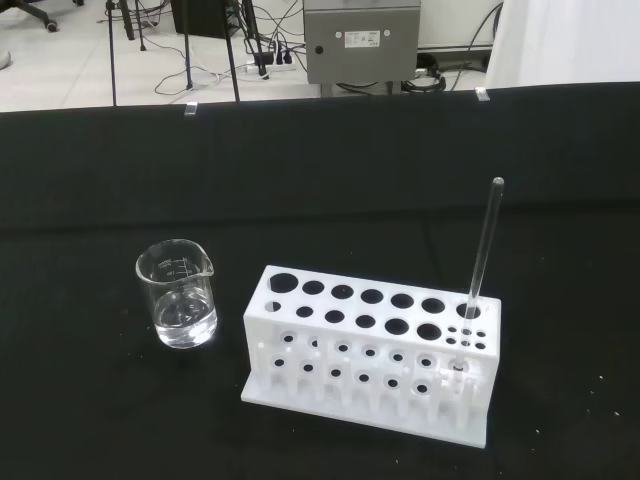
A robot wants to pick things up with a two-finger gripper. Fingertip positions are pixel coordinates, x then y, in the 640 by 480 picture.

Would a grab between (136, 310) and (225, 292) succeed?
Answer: Yes

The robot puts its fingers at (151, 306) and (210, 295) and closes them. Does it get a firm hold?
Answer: No

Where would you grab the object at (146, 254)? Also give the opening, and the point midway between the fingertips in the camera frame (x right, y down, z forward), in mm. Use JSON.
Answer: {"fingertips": [[131, 292], [220, 269]], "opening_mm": 90, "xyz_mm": [-149, 40, 622]}

